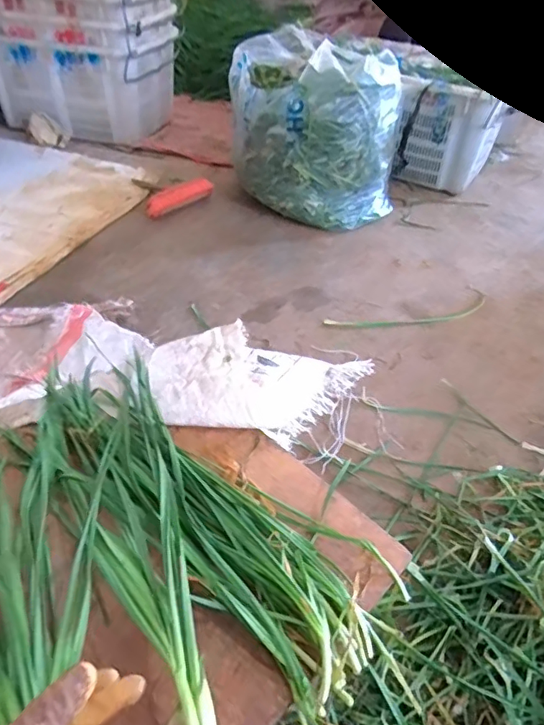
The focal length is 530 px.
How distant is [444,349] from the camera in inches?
51.59

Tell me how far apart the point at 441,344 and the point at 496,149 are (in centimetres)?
151.0

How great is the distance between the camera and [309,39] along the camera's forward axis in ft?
6.06

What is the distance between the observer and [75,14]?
201.2 centimetres

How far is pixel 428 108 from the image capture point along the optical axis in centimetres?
181.8

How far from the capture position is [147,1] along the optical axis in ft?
6.72

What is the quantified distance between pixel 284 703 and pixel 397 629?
42.4 cm

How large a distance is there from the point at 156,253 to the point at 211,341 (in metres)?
1.00

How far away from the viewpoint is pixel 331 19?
2.49 meters

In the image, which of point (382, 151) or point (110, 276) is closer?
point (110, 276)

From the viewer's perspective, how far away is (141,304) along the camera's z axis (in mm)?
1381

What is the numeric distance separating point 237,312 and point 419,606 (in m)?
0.82

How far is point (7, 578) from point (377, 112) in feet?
5.21

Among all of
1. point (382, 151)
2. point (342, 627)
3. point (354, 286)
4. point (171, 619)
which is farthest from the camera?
point (382, 151)

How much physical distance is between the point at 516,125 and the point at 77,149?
2.01m

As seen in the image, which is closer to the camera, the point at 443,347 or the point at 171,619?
the point at 171,619

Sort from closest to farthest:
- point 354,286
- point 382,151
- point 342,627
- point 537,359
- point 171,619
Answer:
point 171,619
point 342,627
point 537,359
point 354,286
point 382,151

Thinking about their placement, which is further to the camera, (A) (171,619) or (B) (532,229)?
(B) (532,229)

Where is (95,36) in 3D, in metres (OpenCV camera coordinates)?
(-0.677, -1.246, 2.041)

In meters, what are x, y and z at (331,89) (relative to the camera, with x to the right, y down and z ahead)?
(0.167, -0.772, 1.506)

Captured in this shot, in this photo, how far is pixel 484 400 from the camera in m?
1.19

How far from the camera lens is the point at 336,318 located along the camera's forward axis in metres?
1.38

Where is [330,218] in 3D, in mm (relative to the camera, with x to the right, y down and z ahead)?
(188, -463, 1714)
